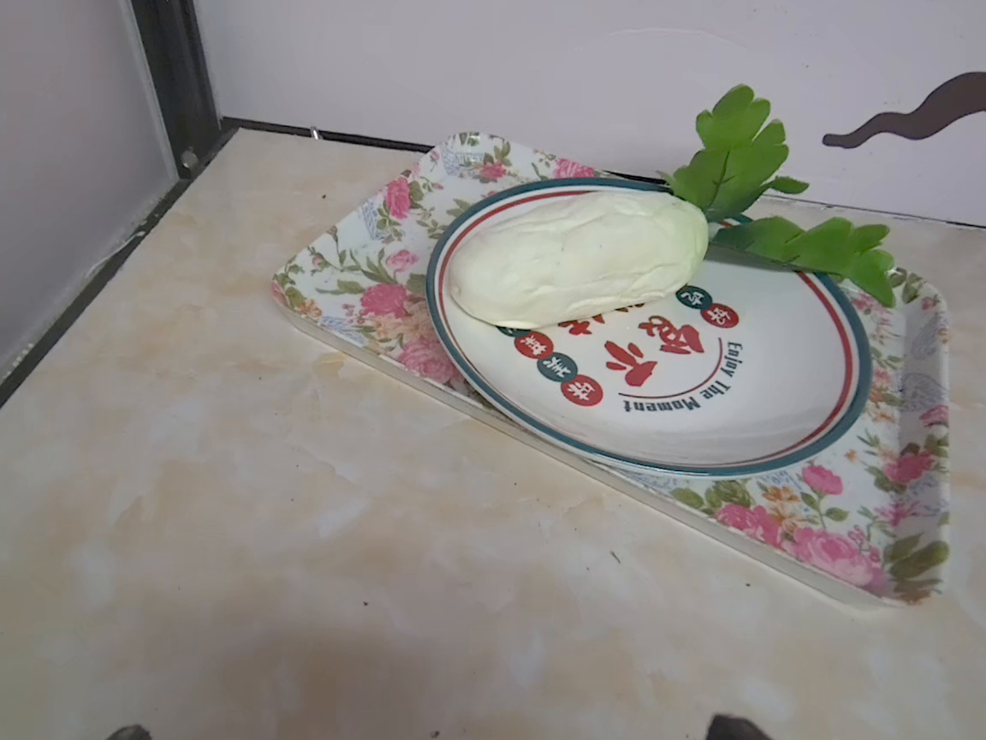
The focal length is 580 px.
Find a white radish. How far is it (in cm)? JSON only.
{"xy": [573, 264], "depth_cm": 24.4}
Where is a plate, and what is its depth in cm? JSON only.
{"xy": [753, 388], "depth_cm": 25.1}
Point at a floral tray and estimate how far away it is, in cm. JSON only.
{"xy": [921, 476], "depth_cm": 22.9}
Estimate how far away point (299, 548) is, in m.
0.207
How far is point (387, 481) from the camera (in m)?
0.226
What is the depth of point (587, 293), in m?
0.252
